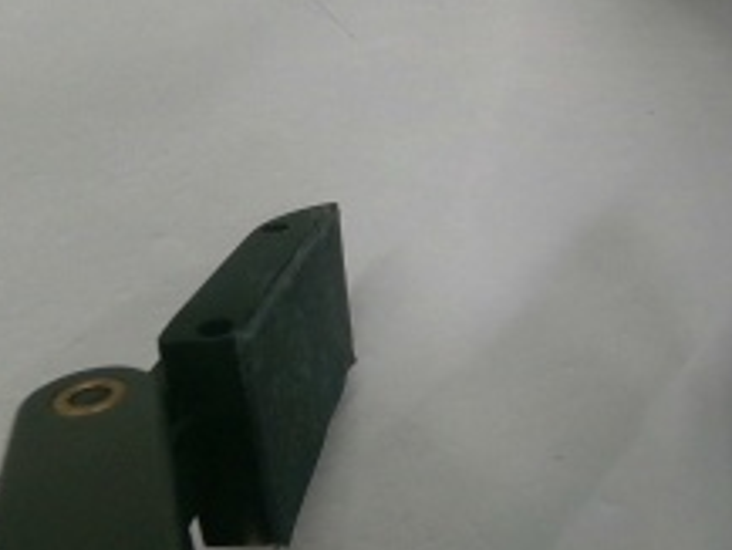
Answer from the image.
<question>Which one is more in the foreground, the surface at (x=534, y=453) or the surface at (x=244, y=436)? Tell me briefly.</question>
<answer>The surface at (x=244, y=436), I think.</answer>
<question>Which sits in front relative to the camera, the surface at (x=72, y=345) or the surface at (x=193, y=393)? Answer in a sentence.</question>
<answer>I'd say the surface at (x=193, y=393).</answer>
<question>What is the distance between the camera and the surface at (x=656, y=406)? Tell me briefly.</question>
<answer>Approximately 11.1 cm.</answer>
